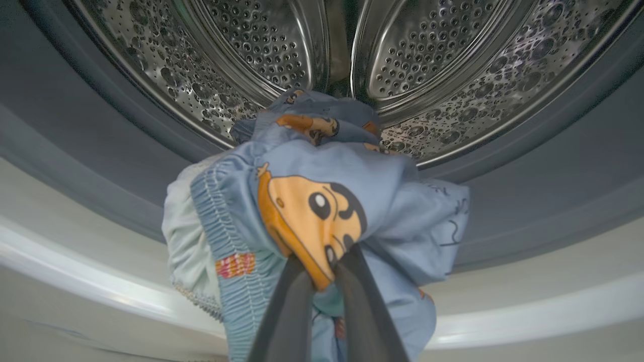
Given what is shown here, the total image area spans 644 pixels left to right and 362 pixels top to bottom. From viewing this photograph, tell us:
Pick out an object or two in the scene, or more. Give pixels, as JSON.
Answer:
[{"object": "clothes", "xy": [312, 201]}, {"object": "grey rubber ring", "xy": [75, 126]}, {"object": "perforated steel drum", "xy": [427, 66]}]

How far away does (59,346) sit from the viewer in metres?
0.181
